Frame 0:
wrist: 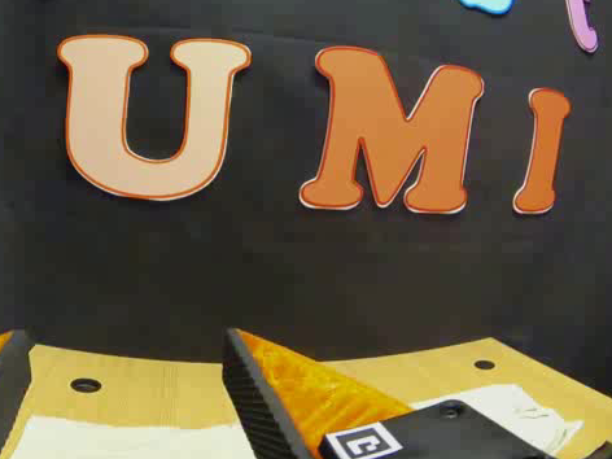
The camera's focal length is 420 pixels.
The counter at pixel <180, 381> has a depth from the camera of 74cm.
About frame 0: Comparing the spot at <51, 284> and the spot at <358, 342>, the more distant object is the spot at <358, 342>.
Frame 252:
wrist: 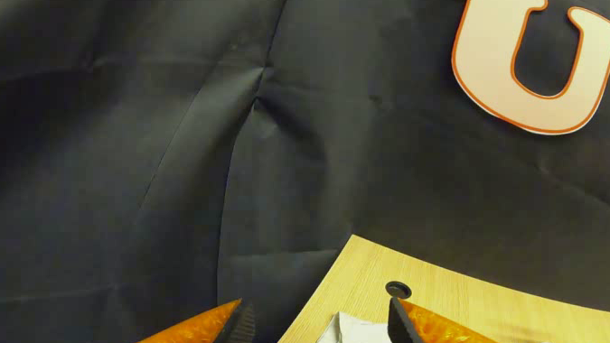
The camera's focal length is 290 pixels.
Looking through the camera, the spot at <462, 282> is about 56cm away.
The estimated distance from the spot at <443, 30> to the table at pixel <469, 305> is 64cm.
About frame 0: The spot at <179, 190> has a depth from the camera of 70cm.
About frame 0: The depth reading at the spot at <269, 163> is 72cm.
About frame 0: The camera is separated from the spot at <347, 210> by 79cm.
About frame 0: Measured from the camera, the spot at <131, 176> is 67cm away.
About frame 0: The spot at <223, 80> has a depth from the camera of 65cm.
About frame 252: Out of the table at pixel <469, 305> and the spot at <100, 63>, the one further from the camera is the table at pixel <469, 305>.
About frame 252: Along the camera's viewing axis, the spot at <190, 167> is 47cm out.
